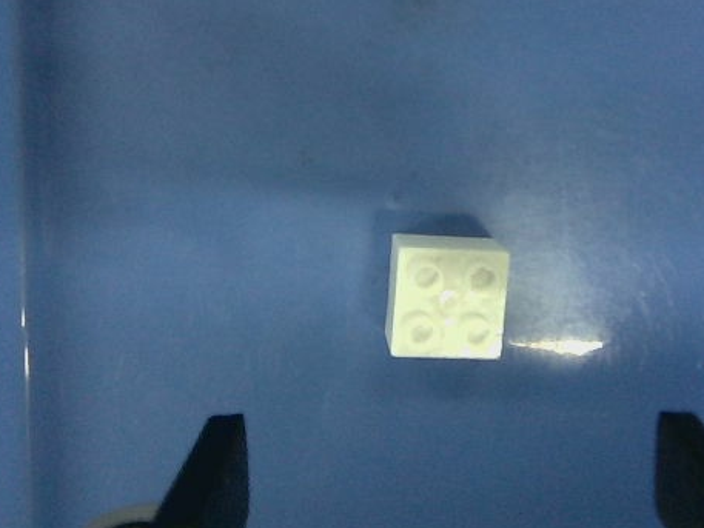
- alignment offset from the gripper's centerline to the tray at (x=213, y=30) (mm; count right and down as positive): [-74, -96]
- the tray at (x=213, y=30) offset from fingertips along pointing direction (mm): 85
